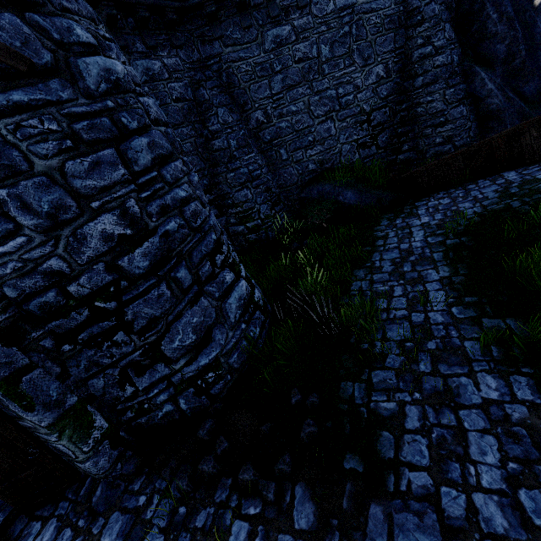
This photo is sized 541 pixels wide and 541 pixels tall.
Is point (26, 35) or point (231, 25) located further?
point (231, 25)

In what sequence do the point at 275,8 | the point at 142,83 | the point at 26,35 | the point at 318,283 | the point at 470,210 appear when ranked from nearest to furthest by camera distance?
the point at 26,35 < the point at 318,283 < the point at 470,210 < the point at 142,83 < the point at 275,8

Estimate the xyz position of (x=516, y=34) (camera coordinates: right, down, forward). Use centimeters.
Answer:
(856, -824, 943)

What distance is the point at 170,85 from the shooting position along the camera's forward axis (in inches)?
330

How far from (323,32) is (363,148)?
4.25 m

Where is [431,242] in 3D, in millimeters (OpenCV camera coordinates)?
(4007, -705, 6730)

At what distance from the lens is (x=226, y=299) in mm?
5348

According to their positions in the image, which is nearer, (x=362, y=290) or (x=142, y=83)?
(x=362, y=290)

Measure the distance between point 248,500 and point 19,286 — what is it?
12.1ft

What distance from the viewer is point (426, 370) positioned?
12.8 feet

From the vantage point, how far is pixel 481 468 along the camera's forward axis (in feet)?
9.02

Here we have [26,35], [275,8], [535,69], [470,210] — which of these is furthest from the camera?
[535,69]

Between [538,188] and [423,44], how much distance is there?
701cm

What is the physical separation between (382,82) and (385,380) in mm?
11384

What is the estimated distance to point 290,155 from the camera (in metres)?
11.0

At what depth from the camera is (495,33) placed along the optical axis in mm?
9602

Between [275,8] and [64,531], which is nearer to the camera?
[64,531]

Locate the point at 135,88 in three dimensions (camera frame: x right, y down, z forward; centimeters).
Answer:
(-220, -297, 441)

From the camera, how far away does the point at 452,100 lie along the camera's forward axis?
391 inches

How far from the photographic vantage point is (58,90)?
10.7ft

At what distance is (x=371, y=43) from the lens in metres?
9.91

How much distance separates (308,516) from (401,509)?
95cm

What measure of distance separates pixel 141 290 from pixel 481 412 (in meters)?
4.63
